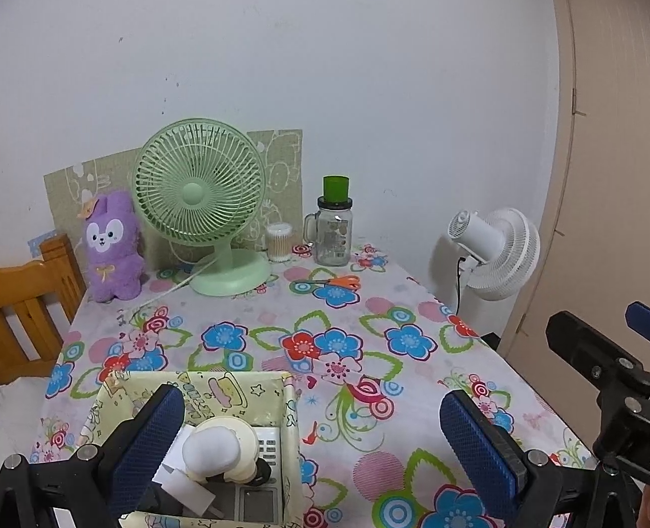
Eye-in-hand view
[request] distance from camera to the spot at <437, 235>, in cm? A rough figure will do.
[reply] ~94 centimetres.
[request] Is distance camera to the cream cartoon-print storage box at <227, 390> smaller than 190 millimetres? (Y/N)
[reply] N.
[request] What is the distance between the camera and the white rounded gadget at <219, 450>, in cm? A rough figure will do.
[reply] ~23 centimetres.
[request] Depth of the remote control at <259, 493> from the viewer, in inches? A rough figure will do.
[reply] ~8 inches.
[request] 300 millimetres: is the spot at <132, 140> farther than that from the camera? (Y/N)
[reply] Y.
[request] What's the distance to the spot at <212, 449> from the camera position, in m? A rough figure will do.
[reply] ~0.23 metres.
